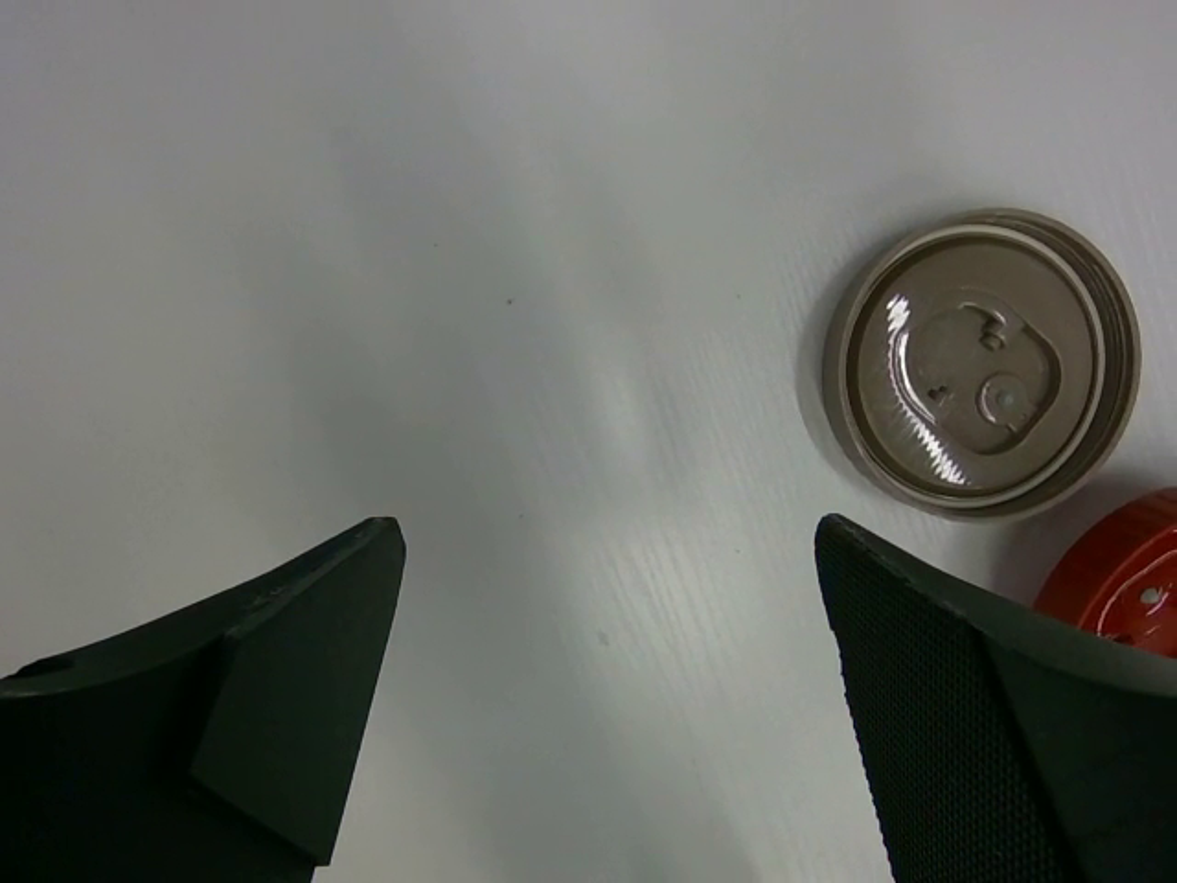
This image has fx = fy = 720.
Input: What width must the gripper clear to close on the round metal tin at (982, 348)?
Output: ~11.6 cm.
